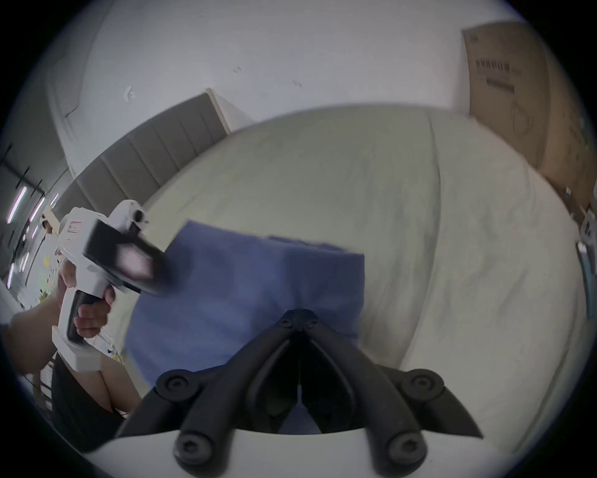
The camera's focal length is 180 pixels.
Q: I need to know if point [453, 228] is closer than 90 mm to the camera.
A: No
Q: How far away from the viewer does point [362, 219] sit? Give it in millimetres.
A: Around 188 mm.
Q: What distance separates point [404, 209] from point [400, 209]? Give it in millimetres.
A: I get 4 mm.
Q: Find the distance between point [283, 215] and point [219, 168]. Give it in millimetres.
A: My estimate is 375 mm.
